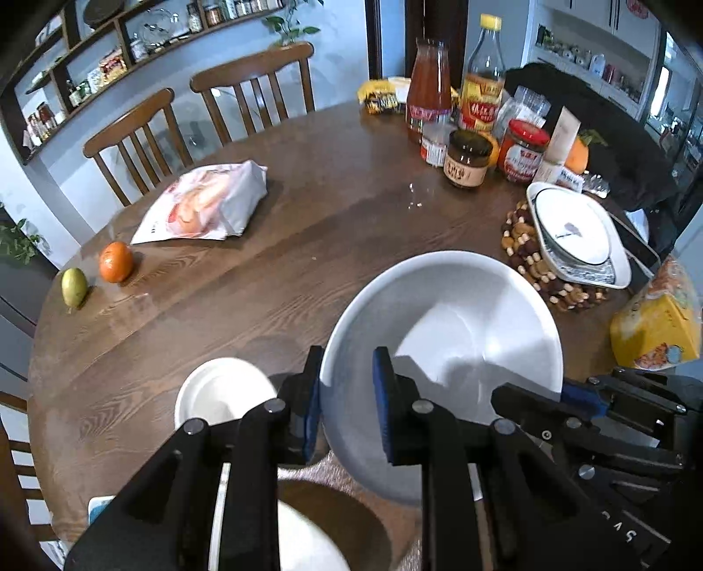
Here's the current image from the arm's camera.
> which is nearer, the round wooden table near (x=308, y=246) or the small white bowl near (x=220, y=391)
small white bowl
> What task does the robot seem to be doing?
Handling a large white bowl
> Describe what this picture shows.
Black gripper arms reach over a wooden dining table with white bowls, fruit, a plastic packet, and a cluster of jars and bottles, with wooden chairs and shelves behind it.
